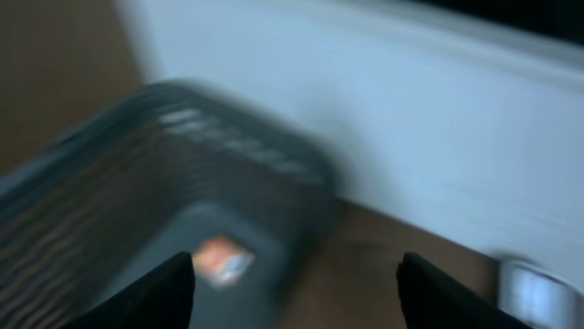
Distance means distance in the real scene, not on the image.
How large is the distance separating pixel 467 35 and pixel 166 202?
500 mm

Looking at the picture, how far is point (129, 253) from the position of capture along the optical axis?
46.7cm

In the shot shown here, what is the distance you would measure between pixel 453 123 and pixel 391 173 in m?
0.145

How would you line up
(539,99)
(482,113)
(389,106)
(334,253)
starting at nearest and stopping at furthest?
(539,99) → (482,113) → (389,106) → (334,253)

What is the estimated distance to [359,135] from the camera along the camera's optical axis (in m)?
0.504

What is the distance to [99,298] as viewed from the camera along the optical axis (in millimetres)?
447

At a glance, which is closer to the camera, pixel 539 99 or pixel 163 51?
pixel 539 99

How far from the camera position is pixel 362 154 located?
0.529 m

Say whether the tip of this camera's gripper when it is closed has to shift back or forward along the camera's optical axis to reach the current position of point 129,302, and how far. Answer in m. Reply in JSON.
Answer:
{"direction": "back", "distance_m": 0.030}

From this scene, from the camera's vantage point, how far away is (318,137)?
547mm

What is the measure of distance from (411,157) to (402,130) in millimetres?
56

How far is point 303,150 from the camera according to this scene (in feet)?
1.280

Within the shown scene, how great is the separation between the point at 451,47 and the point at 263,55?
273 mm

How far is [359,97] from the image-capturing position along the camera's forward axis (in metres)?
0.452

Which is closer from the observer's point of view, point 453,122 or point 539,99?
point 539,99

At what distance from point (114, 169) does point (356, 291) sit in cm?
42.6

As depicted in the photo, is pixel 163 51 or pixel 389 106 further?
pixel 163 51

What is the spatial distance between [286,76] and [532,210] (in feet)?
1.435

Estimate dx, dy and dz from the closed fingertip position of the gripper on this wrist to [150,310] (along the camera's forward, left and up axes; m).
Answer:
(-0.024, 0.034, -0.002)

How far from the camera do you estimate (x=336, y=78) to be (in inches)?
17.62

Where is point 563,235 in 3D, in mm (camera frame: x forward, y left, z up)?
(458, -420, -109)

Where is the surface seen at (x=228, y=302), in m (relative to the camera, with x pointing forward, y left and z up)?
(0.466, 0.104, -0.216)

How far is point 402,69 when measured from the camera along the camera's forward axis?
0.395 metres

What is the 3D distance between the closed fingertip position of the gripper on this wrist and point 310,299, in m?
0.454

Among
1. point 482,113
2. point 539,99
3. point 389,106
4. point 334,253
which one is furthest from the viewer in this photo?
point 334,253

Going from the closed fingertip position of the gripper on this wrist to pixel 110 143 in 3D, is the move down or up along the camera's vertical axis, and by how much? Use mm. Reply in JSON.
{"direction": "up", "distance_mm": 62}

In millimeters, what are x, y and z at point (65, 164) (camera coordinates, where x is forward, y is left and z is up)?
(330, 258, 0)
